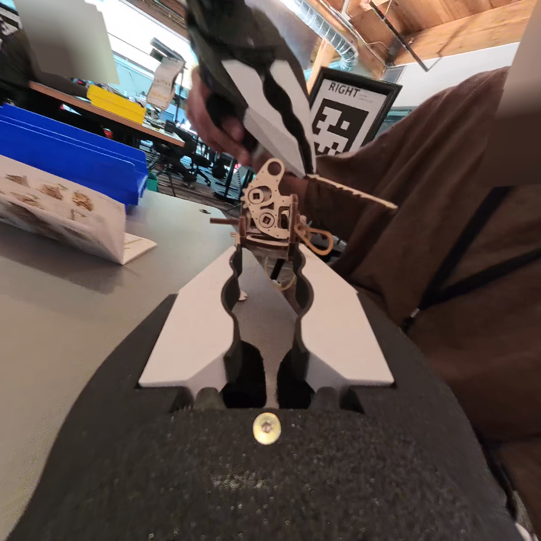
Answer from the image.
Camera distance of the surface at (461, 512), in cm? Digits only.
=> 3.9
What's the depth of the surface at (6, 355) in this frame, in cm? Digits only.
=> 16.7
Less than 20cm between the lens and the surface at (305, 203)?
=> no
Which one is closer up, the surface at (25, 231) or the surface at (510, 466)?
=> surface at (510, 466)
